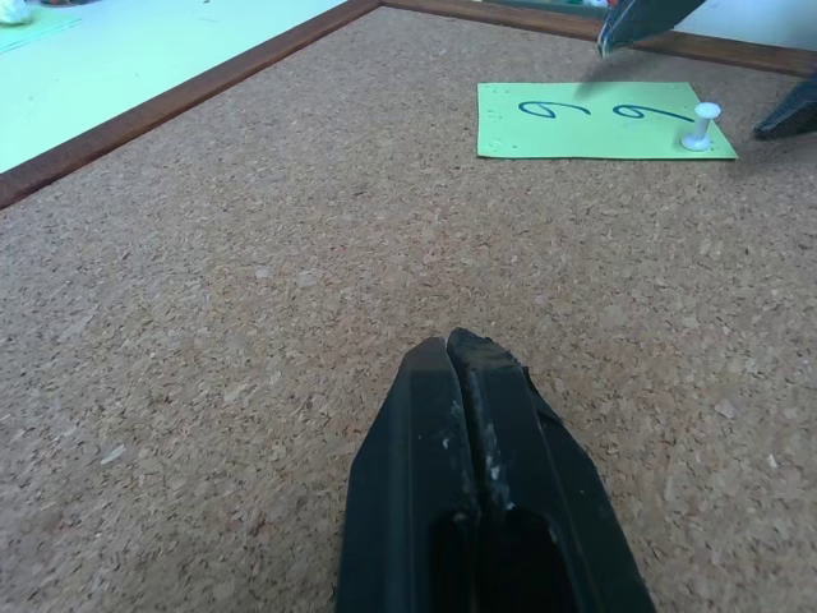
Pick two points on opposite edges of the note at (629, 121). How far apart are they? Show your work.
Physical size: about 7.1 cm
Edges: (478, 121), (714, 121)
Size in the image = 714 - 478 = 236 px
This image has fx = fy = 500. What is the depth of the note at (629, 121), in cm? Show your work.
Depth = focal length * physical size / size in the image = 500 * 7.1 / 236 = 15.0 cm
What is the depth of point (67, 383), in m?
0.11
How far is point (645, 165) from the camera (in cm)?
14.9
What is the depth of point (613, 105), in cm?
17.3
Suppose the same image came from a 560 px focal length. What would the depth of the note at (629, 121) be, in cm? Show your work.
Depth = focal length * physical size / size in the image = 560 * 7.1 / 236 = 16.8 cm
